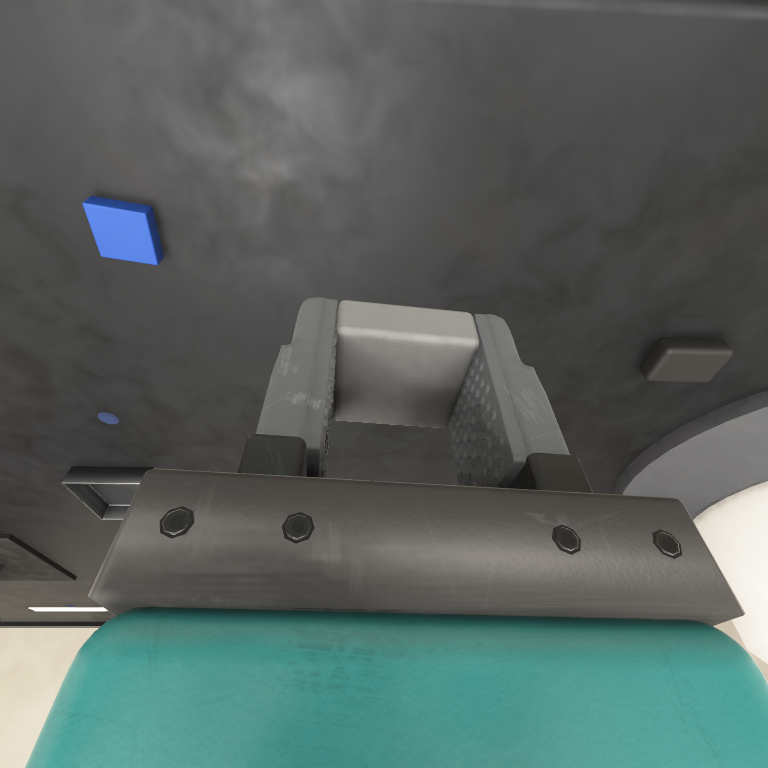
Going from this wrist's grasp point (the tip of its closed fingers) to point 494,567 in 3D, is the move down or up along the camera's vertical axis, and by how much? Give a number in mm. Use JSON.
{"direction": "down", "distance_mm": 38}

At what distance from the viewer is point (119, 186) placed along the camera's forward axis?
37.4 cm

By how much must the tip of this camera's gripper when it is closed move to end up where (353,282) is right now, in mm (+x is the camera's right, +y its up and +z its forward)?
(-39, 105, 320)

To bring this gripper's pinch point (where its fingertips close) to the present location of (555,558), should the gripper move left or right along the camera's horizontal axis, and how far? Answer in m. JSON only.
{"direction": "right", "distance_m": 0.022}

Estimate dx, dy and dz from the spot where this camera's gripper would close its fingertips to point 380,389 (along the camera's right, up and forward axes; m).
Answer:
(-0.006, -0.012, -0.009)

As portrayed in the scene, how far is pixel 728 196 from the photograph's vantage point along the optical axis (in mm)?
385

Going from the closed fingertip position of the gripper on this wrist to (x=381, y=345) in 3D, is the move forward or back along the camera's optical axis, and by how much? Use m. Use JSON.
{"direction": "back", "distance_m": 0.022}

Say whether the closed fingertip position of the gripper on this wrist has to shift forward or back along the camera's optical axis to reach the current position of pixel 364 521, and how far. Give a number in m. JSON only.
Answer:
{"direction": "back", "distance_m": 0.068}

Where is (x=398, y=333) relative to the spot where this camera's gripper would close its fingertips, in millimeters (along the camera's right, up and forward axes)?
(-1, 3, -24)

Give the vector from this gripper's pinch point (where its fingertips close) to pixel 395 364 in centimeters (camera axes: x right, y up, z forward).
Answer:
(-0.1, -0.5, -1.7)

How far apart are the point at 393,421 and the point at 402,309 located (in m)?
0.039

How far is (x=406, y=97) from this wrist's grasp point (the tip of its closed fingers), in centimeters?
29.7

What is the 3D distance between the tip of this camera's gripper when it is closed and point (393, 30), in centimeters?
30.2

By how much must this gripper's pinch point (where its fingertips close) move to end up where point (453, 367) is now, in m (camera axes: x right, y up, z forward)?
(0.016, -0.005, -0.016)

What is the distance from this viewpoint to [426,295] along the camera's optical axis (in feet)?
1.525

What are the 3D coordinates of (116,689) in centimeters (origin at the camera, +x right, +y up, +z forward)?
(-3.0, -3.4, 4.5)

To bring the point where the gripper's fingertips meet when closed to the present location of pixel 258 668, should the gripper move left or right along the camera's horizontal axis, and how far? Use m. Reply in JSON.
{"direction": "left", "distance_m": 0.020}

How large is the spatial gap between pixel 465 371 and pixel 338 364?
0.122ft

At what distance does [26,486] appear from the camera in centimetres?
77.6

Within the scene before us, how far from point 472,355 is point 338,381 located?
0.040 m
